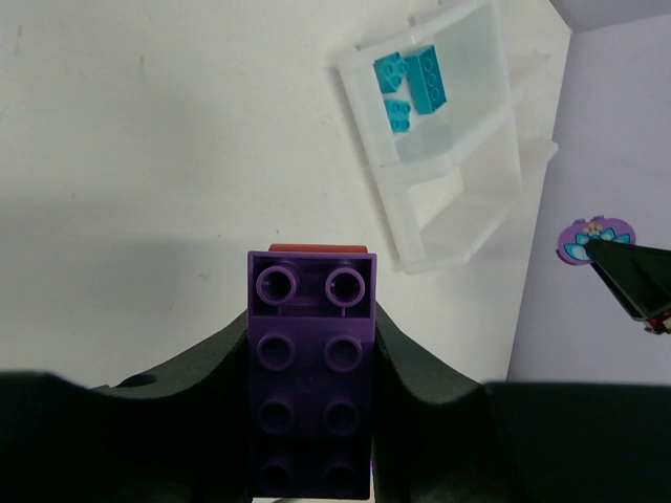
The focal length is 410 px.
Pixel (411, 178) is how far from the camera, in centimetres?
40.0 cm
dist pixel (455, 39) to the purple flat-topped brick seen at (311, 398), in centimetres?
45.6 cm
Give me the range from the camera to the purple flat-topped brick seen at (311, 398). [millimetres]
97 mm
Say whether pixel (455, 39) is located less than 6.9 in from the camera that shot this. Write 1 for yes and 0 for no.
0
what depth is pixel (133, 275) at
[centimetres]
28.7 cm
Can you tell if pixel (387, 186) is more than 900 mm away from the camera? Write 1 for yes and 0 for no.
0
